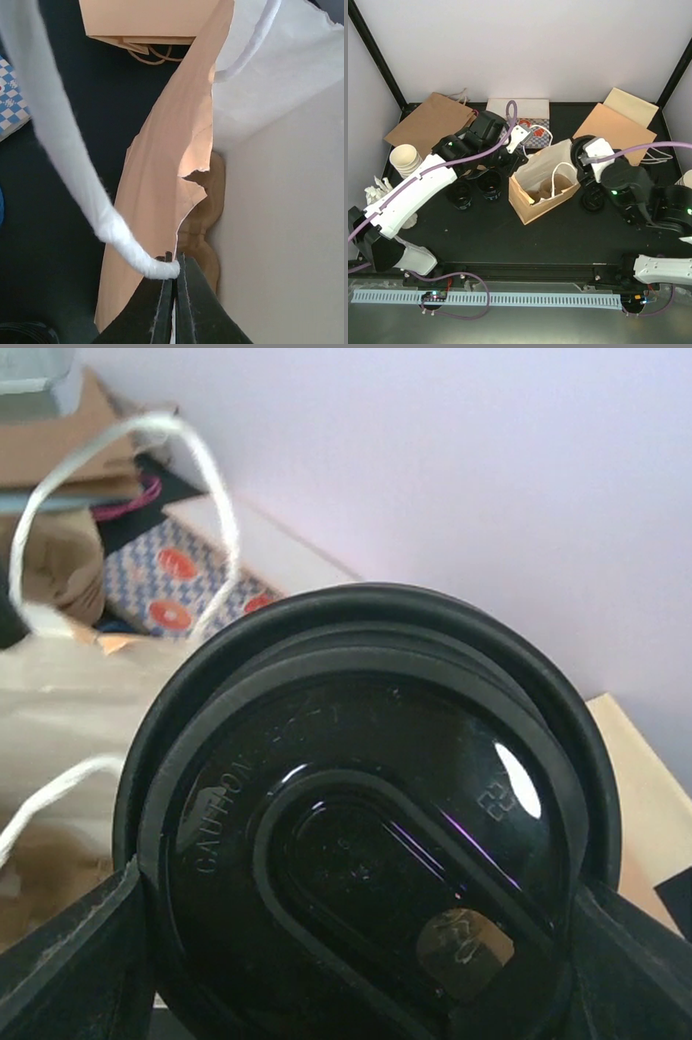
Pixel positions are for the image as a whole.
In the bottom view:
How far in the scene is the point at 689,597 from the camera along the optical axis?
0.598 meters

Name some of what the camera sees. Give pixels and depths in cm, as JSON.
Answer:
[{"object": "coffee cup", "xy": [368, 811], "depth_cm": 8.9}]

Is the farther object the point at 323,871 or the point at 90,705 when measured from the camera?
the point at 90,705

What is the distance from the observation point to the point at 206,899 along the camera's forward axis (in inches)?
3.54

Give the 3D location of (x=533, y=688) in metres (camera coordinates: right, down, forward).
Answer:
(0.031, -0.001, 0.096)

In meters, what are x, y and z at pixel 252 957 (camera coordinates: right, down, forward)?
(-0.015, 0.041, 0.090)

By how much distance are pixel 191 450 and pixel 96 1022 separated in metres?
0.801

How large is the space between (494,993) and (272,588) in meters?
0.625

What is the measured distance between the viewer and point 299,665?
8.6 cm

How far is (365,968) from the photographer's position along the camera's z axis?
88 millimetres

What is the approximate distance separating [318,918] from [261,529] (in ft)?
2.309

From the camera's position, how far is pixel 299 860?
0.294 ft

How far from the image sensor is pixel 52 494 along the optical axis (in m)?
0.615

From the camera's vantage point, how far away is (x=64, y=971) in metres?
0.062

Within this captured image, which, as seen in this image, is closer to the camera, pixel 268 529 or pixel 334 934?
pixel 334 934

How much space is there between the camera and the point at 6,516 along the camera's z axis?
491mm

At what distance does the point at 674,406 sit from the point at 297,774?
0.576 metres

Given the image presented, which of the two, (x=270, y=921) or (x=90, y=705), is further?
(x=90, y=705)
